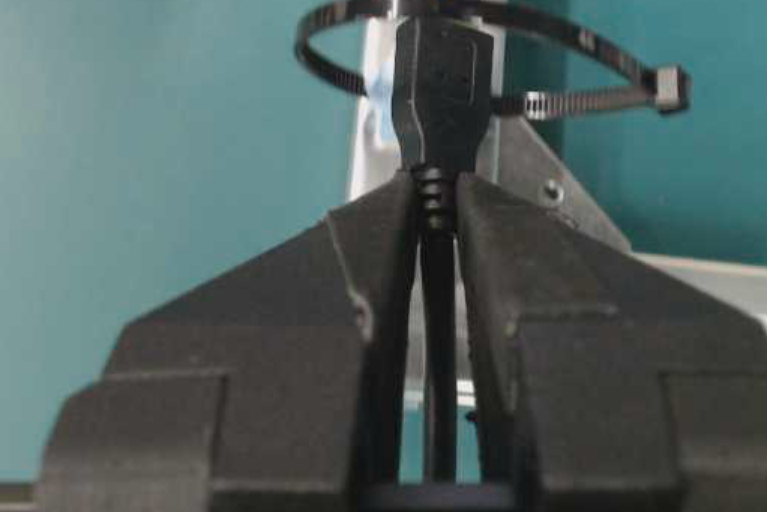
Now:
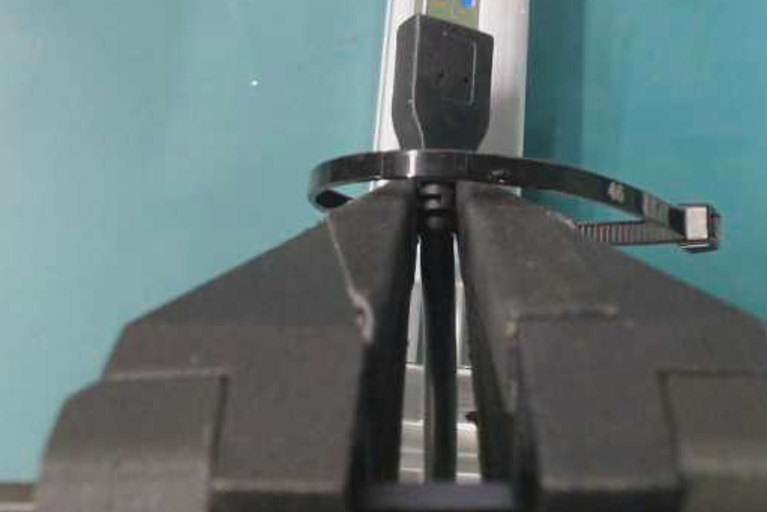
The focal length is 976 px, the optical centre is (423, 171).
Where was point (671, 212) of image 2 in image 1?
[645, 73]
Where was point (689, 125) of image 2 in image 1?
[675, 24]
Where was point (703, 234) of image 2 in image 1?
[675, 95]
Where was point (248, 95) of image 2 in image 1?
[240, 0]
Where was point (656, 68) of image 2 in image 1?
out of view
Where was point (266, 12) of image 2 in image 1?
out of view
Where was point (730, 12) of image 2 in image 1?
out of view
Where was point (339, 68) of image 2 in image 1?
out of view
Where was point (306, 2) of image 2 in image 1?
out of view
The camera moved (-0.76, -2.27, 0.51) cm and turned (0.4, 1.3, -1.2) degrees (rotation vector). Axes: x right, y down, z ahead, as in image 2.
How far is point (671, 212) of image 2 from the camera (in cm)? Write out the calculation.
Match in image 1: (645, 73)
Lens distortion: small
With the camera's turn undone = (645, 73) rotated by (-0.4, -1.3, 1.2) degrees = (624, 85)
Disparity in y = 85 - 212 = -127 px
Pixels from centre = 85 - 171 = -86 px
Depth = (focal length * move down - pixels from centre * move ahead) / disparity = (976 * (-2.27) - (-86) * 0.51) / (-127) = (-2215.52 - (-43.86)) / (-127) = -2171.66 / (-127) = 17.1 cm
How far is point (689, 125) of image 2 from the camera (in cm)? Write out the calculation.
Match in image 1: (675, 24)
Lens distortion: small
With the camera's turn undone = (675, 24) rotated by (-0.4, -1.3, 1.2) degrees = (654, 37)
Disparity in y = 37 - 125 = -88 px
Pixels from centre = 37 - 171 = -134 px
Depth = (focal length * move down - pixels from centre * move ahead) / disparity = (976 * (-2.27) - (-134) * 0.51) / (-88) = (-2215.52 - (-68.34)) / (-88) = -2147.18 / (-88) = 24.4 cm
